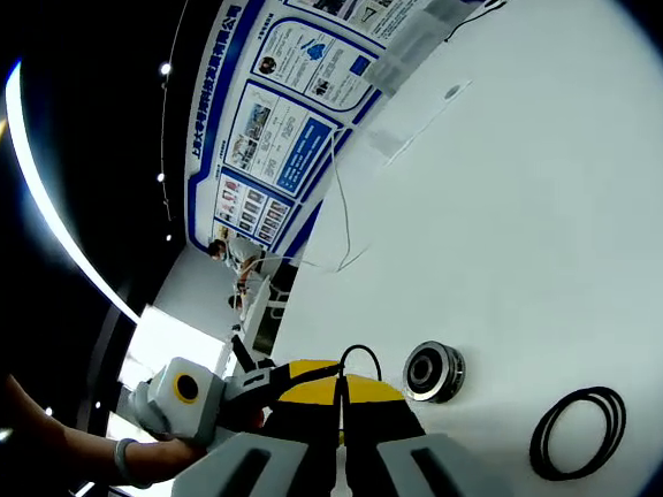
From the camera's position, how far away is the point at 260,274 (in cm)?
240.4

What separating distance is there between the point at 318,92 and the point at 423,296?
2233mm

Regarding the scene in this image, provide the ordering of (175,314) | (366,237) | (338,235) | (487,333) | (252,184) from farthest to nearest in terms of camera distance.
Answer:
(175,314) → (252,184) → (338,235) → (366,237) → (487,333)

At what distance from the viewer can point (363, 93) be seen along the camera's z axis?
183.4 centimetres

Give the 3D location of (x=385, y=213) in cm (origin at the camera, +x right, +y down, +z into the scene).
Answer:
(8.4, -5.6, 37.5)

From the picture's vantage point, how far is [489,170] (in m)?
0.185

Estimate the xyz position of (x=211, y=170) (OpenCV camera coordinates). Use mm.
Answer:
(-1595, -1042, 2844)

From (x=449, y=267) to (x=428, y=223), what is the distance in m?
0.074

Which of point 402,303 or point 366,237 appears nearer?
point 402,303

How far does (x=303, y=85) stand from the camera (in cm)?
184.5

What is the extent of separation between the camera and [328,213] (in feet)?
2.646

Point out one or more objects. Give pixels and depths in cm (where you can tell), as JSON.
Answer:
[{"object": "wheel", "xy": [435, 369], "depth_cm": 12.8}, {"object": "ring", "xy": [360, 358]}]

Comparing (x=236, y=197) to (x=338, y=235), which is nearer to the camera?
(x=338, y=235)

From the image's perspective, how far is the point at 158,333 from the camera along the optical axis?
140.16 inches

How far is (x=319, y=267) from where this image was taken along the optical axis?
0.584 m

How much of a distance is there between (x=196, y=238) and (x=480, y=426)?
493.8 cm

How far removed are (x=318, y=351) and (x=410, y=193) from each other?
0.273 metres

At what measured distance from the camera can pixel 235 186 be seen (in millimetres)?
3000
